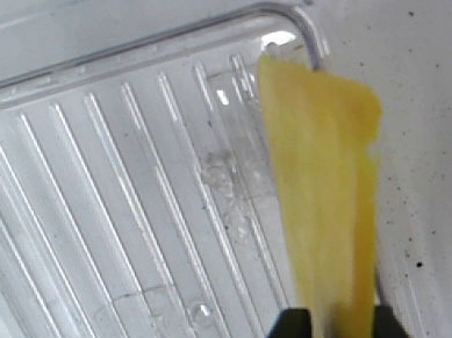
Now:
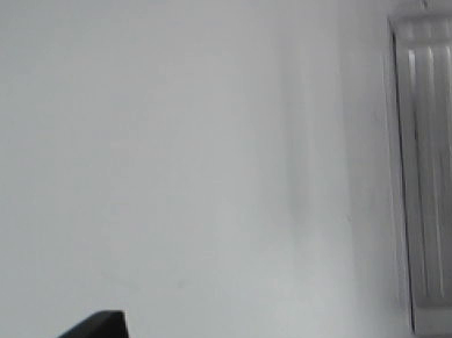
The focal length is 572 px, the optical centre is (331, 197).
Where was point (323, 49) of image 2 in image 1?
out of view
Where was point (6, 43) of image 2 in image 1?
out of view
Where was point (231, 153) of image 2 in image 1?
out of view
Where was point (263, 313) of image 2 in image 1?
out of view
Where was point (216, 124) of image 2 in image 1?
out of view
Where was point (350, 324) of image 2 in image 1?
out of view
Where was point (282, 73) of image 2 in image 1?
out of view
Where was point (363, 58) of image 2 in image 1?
out of view
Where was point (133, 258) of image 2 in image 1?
out of view
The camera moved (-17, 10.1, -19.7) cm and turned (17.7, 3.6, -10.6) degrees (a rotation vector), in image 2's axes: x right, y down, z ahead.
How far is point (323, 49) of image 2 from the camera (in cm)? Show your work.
Same point in image 1: out of view, so can't triangulate
Depth by eye ~ 36.2 cm
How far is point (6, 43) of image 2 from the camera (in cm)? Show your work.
Same point in image 1: out of view, so can't triangulate
Depth by eye ~ 36.3 cm
